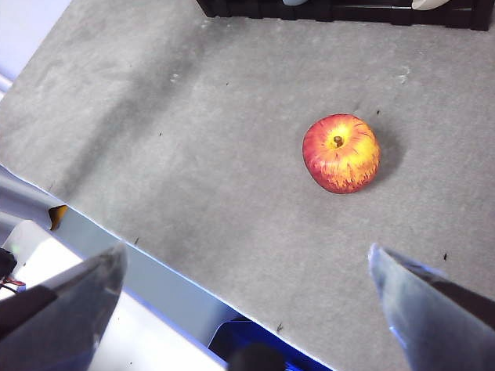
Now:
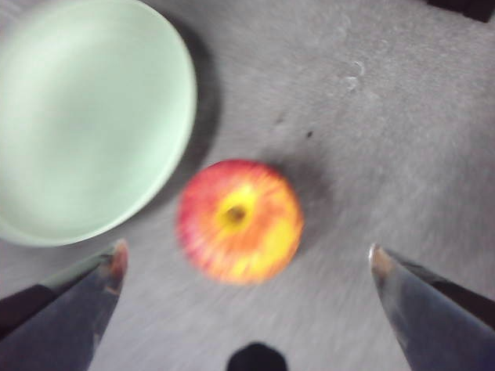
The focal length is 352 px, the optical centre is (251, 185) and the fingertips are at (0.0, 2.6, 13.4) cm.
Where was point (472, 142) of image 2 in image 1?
[489, 98]
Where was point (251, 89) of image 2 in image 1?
[335, 94]
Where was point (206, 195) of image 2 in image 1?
[319, 132]
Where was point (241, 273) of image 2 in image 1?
[345, 166]
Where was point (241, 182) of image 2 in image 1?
[339, 123]
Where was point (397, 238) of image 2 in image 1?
[446, 160]
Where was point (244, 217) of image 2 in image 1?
[343, 141]
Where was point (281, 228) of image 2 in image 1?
[367, 142]
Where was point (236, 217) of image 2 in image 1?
[338, 142]
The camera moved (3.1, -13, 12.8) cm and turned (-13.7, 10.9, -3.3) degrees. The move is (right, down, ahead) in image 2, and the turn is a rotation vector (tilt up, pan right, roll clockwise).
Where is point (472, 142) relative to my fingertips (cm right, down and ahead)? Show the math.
In image 1: (489, 98)
Lens distortion: small
Without the rotation = (489, 98) rotated by (13.7, -10.9, 3.3) degrees = (423, 28)
Disparity in y = 28 - 142 = -114 px
Pixels from centre = 28 - 185 = -157 px
Depth = (focal length × move down - pixels from centre × move ahead) / disparity = (352 × (-13) - (-157) × 12.8) / (-114) = (-4576 - (-2009.6)) / (-114) = -2566.4 / (-114) = 22.5 cm
Right of the camera = (x - centre x) × depth / focal length = (472 - 251) × 22.5 / 352 = 14.1 cm
Down from the camera = (y - centre y) × depth / focal length = (142 - 185) × 22.5 / 352 = -2.7 cm
From the fingertips = (right, down, depth) - fingertips = (14.1, -2.7, 22.5) - (0.0, 2.6, 13.4) = (14.1, -5.3, 9.1) cm
Would the fingertips close on that exact spot? no
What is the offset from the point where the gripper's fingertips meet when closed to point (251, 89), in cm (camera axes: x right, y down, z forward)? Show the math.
In image 1: (335, 94)
Lens distortion: small
Without the rotation = (335, 94) rotated by (13.7, -10.9, 3.3) degrees = (279, 4)
Disparity in y = 4 - 89 = -85 px
Pixels from centre = 4 - 185 = -181 px
Depth = (focal length × move down - pixels from centre × move ahead) / disparity = (352 × (-13) - (-181) × 12.8) / (-85) = (-4576 - (-2316.8)) / (-85) = -2259.2 / (-85) = 26.6 cm
Right of the camera = (x - centre x) × depth / focal length = (251 - 251) × 26.6 / 352 = 0.0 cm
Down from the camera = (y - centre y) × depth / focal length = (89 - 185) × 26.6 / 352 = -7.3 cm
From the fingertips = (right, down, depth) - fingertips = (0.0, -7.3, 26.6) - (0.0, 2.6, 13.4) = (0.0, -9.9, 13.2) cm
Would the fingertips close on that exact spot? no
